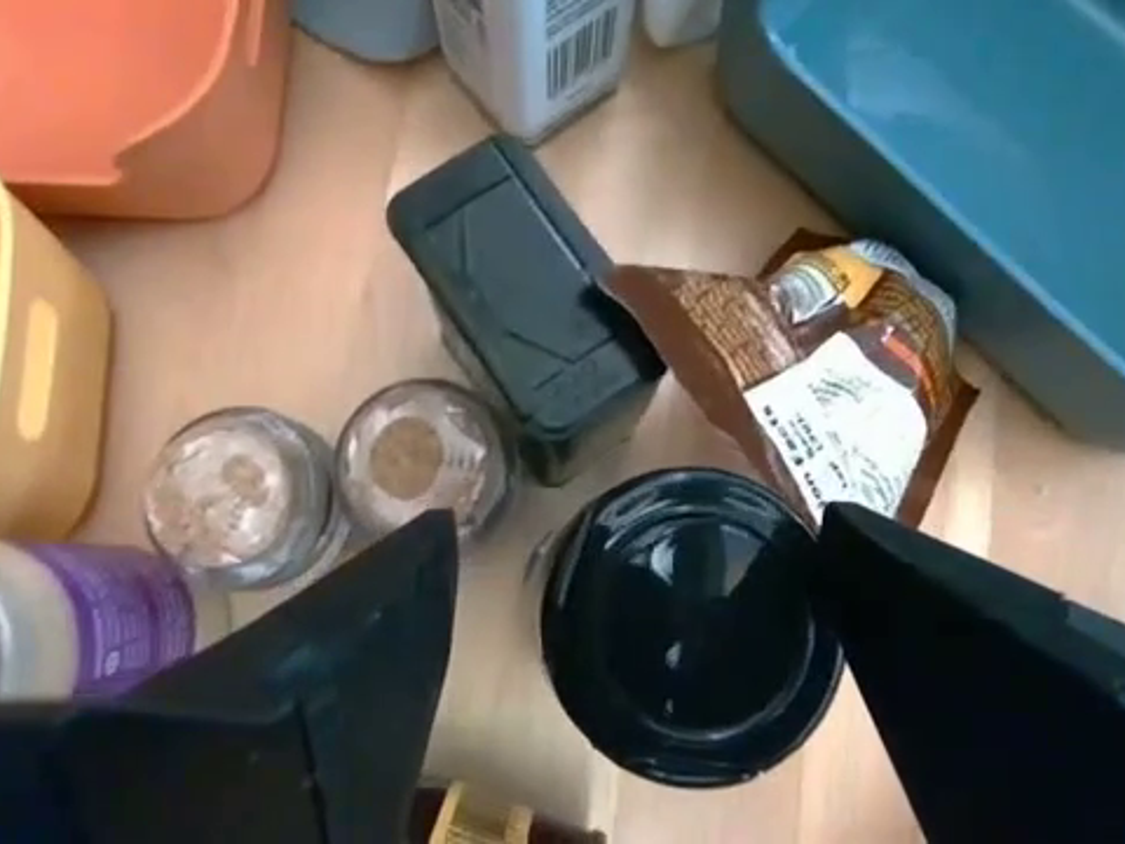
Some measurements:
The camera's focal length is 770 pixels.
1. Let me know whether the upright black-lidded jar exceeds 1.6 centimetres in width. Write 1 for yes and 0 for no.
1
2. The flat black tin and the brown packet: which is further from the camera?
The brown packet.
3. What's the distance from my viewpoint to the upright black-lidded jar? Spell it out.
Eleven centimetres.
